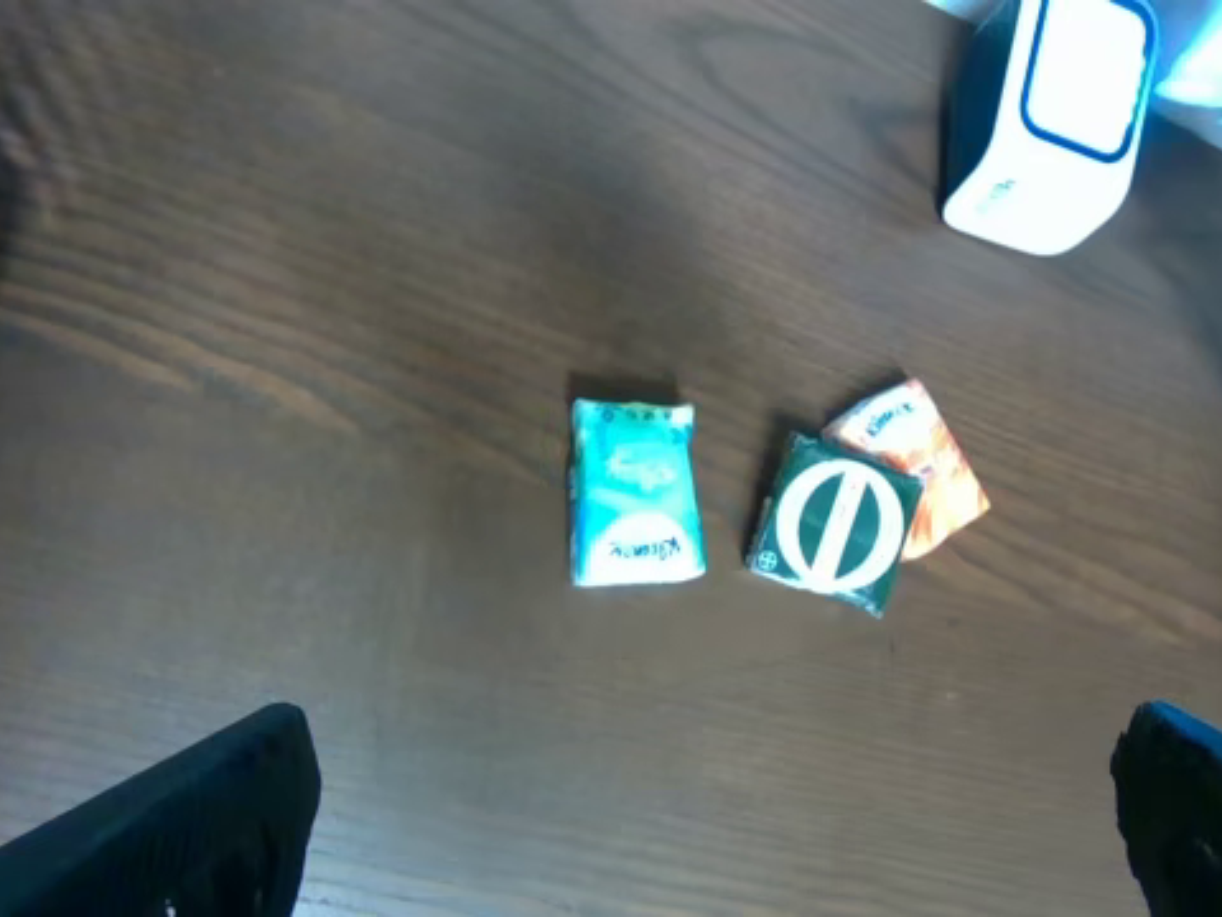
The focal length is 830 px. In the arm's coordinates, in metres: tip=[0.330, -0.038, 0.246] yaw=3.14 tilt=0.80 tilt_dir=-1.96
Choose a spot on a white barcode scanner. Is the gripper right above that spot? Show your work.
White barcode scanner: at (1050, 90)
Going straight down, the gripper lands at: (467, 704)
Error right in the picture ~ 0.251 m
Error up in the picture ~ 0.299 m
Picture right, in the arm's axes = (cos(yaw), sin(yaw)) = (cos(3.14), sin(3.14)) = (-1.000, 0.002)
Picture up, in the arm's axes = (-sin(yaw), cos(yaw)) = (-0.002, -1.000)
Move = error right * picture right + error up * picture up = 0.251 * (-1.000, 0.002) + 0.299 * (-0.002, -1.000) = (-0.252, -0.298) m
Target = tip + move = (0.330, -0.038) + (-0.252, -0.298) = (0.078, -0.336) m
Length of the move = sqrt((-0.252)**2 + (-0.298)**2) = 0.390 m
Lined up (within 0.02 m)? 0.390 >= 0.02, so no
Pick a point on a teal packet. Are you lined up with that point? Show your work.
Teal packet: at (637, 523)
Going straight down, the gripper lands at: (467, 704)
Error right in the picture ~ 0.056 m
Error up in the picture ~ 0.070 m
Picture right, in the arm's axes = (cos(yaw), sin(yaw)) = (cos(3.14), sin(3.14)) = (-1.000, 0.002)
Picture up, in the arm's axes = (-sin(yaw), cos(yaw)) = (-0.002, -1.000)
Move = error right * picture right + error up * picture up = 0.056 * (-1.000, 0.002) + 0.070 * (-0.002, -1.000) = (-0.056, -0.070) m
Target = tip + move = (0.330, -0.038) + (-0.056, -0.070) = (0.274, -0.108) m
Length of the move = sqrt((-0.056)**2 + (-0.070)**2) = 0.090 m
Lined up (within 0.02 m)? 0.090 >= 0.02, so no
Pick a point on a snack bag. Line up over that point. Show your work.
Snack bag: at (892, 429)
Going straight down, the gripper lands at: (467, 704)
Error right in the picture ~ 0.180 m
Error up in the picture ~ 0.125 m
Picture right, in the arm's axes = (cos(yaw), sin(yaw)) = (cos(3.14), sin(3.14)) = (-1.000, 0.002)
Picture up, in the arm's axes = (-sin(yaw), cos(yaw)) = (-0.002, -1.000)
Move = error right * picture right + error up * picture up = 0.180 * (-1.000, 0.002) + 0.125 * (-0.002, -1.000) = (-0.180, -0.125) m
Target = tip + move = (0.330, -0.038) + (-0.180, -0.125) = (0.150, -0.163) m
Length of the move = sqrt((-0.180)**2 + (-0.125)**2) = 0.219 m
Already lined up (within 0.02 m)? 0.219 >= 0.02, so no
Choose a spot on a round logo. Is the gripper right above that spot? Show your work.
Round logo: at (864, 485)
Going straight down, the gripper lands at: (467, 704)
Error right in the picture ~ 0.154 m
Error up in the picture ~ 0.092 m
Picture right, in the arm's axes = (cos(yaw), sin(yaw)) = (cos(3.14), sin(3.14)) = (-1.000, 0.002)
Picture up, in the arm's axes = (-sin(yaw), cos(yaw)) = (-0.002, -1.000)
Move = error right * picture right + error up * picture up = 0.154 * (-1.000, 0.002) + 0.092 * (-0.002, -1.000) = (-0.154, -0.092) m
Target = tip + move = (0.330, -0.038) + (-0.154, -0.092) = (0.176, -0.130) m
Length of the move = sqrt((-0.154)**2 + (-0.092)**2) = 0.179 m
Lined up (within 0.02 m)? 0.179 >= 0.02, so no
